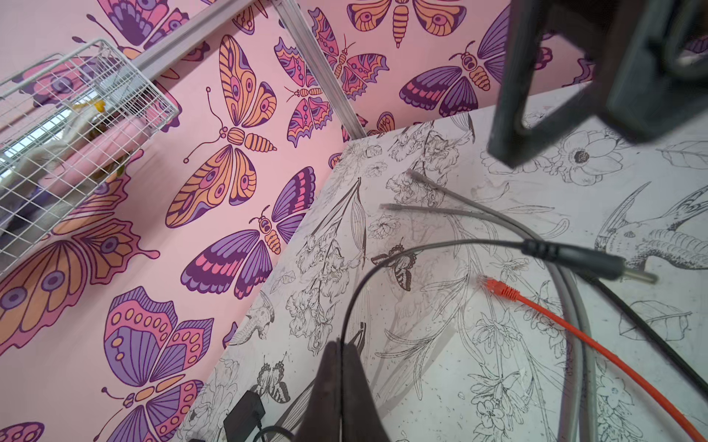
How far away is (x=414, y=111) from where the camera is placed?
64.6 cm

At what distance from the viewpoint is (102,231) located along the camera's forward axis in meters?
0.377

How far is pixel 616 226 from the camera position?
10.58 inches

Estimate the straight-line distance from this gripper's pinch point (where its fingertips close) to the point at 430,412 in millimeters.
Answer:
236

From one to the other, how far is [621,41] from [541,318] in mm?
281

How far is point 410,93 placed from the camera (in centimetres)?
61.4

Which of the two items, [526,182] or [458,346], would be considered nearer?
[458,346]

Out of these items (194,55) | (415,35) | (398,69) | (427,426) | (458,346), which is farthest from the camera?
(398,69)

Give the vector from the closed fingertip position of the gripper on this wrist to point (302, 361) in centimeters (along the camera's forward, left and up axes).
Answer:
(28.4, 5.6, -15.6)

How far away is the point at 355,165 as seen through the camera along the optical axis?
651 mm

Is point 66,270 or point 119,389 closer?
point 66,270

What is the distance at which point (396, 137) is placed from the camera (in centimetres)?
62.5

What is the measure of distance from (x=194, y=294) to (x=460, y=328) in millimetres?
447

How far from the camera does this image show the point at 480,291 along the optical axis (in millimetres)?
303

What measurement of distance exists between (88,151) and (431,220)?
43.6cm

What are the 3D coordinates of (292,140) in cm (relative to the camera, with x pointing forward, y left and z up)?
(62.2, 11.7, 17.6)

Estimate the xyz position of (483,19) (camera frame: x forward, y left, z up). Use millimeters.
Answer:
(446, -260, 329)

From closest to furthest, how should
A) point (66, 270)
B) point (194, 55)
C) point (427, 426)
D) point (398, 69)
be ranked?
1. point (427, 426)
2. point (66, 270)
3. point (194, 55)
4. point (398, 69)

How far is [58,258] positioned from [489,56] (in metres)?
0.778

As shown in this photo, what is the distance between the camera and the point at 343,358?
81mm

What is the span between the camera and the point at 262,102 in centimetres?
56.5

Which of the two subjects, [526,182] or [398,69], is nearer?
[526,182]

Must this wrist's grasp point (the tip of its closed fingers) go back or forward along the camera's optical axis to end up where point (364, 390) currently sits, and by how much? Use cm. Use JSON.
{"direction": "back", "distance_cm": 2.6}

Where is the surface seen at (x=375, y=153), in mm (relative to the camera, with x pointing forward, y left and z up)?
(631, -91, 147)

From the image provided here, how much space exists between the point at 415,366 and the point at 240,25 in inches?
26.08

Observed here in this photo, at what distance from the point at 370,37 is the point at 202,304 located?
63.3 cm

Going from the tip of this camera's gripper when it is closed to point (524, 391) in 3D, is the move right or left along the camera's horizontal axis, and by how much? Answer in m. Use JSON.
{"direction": "right", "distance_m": 0.172}
